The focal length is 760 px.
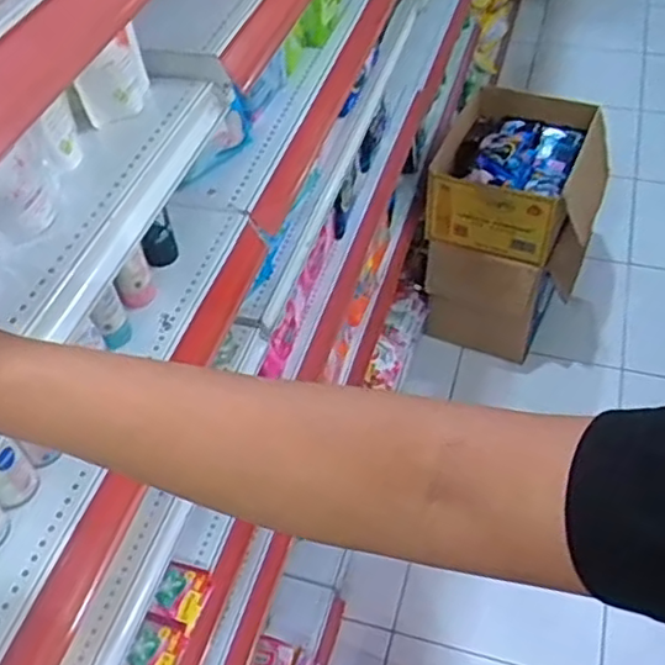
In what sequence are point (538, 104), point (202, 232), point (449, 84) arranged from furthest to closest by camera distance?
1. point (449, 84)
2. point (538, 104)
3. point (202, 232)

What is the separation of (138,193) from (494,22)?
7.631ft

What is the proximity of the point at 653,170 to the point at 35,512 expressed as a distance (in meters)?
2.215

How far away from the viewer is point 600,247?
2141mm

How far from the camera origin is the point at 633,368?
1896 mm

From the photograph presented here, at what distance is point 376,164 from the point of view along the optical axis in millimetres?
1462

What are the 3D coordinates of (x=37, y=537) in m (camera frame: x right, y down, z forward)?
(-0.224, 0.155, 0.571)

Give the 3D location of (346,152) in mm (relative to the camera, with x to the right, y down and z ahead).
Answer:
(23, -303, 1283)

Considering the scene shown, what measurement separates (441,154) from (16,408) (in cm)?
148.7

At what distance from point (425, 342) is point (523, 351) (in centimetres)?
24.9

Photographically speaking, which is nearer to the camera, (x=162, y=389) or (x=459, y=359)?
(x=162, y=389)

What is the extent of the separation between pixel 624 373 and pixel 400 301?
0.591 m

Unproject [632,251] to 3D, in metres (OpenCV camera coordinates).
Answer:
(0.834, -0.226, 2.131)

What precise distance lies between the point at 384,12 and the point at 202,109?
747mm

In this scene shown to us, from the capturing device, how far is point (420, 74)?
1.658 meters

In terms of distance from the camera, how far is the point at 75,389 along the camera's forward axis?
32.8 cm

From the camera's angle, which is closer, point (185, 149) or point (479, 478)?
point (479, 478)

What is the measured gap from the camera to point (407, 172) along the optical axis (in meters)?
1.882

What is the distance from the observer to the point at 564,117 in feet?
5.767

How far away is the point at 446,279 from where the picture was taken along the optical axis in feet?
6.020

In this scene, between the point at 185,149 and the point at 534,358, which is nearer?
the point at 185,149

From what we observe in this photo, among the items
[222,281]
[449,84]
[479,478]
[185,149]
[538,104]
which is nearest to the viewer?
[479,478]

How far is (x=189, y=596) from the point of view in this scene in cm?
88.0
